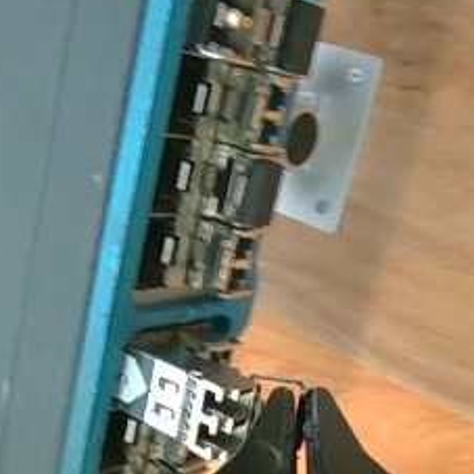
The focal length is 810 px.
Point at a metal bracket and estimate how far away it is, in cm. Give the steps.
Pixel: (341, 90)
Edge pixels: (300, 219), (348, 49)
Size in the image = √((348 − 300)² + (219 − 49)²) = 177 px
Real size ≈ 10.0 cm
Depth = focal length × real size ÷ size in the image = 810 × 10.0 ÷ 177 = 45.8 cm
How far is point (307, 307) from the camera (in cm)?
48.4
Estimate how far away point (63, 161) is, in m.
0.139
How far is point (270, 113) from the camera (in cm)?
14.7
